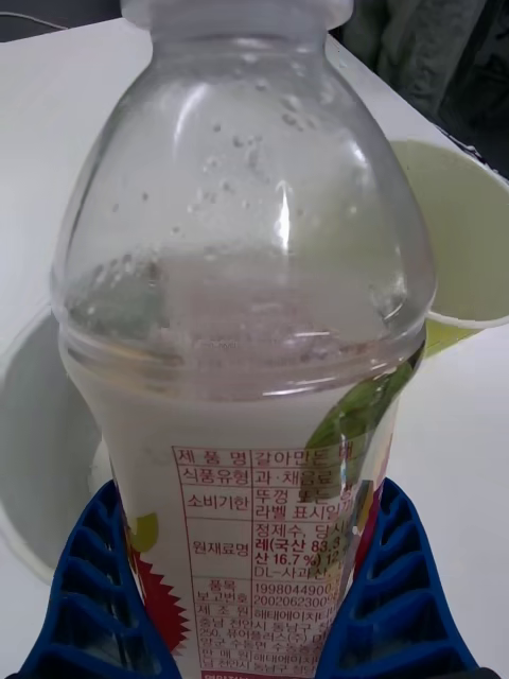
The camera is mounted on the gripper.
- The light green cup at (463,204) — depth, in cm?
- 42.0 centimeters from the camera.
